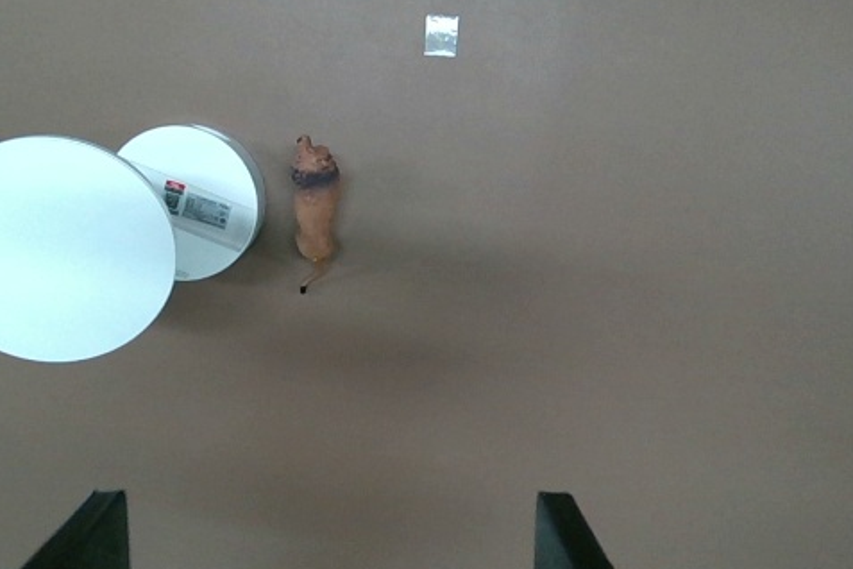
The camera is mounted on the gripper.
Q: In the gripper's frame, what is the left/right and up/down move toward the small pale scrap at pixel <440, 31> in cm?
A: right by 5.8 / up by 19.2
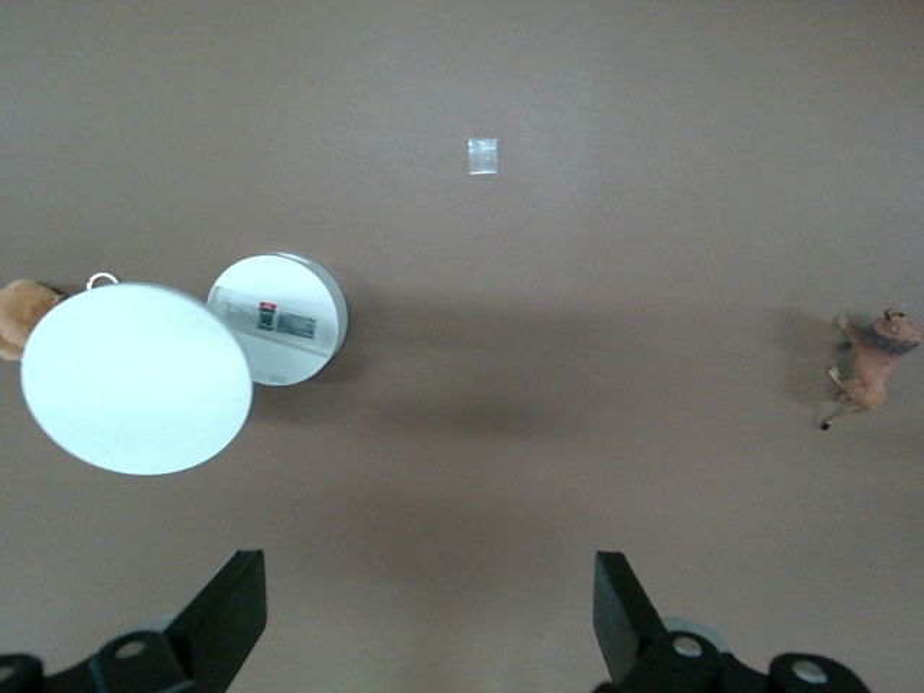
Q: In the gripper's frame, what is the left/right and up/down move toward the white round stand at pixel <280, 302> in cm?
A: left by 15.4 / up by 7.7
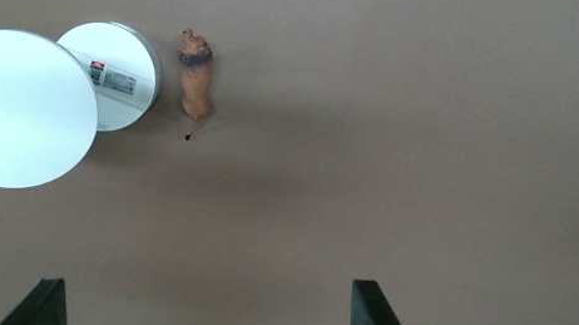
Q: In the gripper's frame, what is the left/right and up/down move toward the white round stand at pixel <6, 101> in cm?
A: left by 15.2 / up by 5.1
